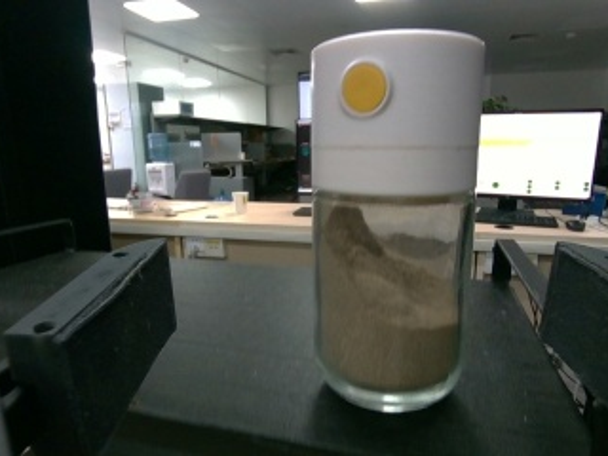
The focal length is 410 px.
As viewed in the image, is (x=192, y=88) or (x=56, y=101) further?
(x=192, y=88)

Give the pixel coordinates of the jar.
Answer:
(394, 217)

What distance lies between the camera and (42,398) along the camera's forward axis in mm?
62

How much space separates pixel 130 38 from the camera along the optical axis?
5004mm

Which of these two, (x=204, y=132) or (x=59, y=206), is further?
(x=204, y=132)

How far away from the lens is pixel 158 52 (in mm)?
5226

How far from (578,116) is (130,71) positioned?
4914mm

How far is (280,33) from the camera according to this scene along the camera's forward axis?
479.5 centimetres

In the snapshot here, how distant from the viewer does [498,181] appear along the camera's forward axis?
1606 mm

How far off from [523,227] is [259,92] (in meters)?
4.987

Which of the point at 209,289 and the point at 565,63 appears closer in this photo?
the point at 209,289

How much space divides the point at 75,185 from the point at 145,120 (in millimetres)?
4296

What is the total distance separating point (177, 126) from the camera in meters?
5.428

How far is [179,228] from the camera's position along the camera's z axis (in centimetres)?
154.6

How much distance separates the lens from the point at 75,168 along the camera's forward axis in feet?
4.171

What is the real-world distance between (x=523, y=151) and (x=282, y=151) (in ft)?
15.167

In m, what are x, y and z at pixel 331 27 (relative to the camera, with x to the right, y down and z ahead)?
(0.308, -2.215, 4.547)

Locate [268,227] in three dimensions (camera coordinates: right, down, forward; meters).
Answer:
(-0.126, -0.004, 1.509)
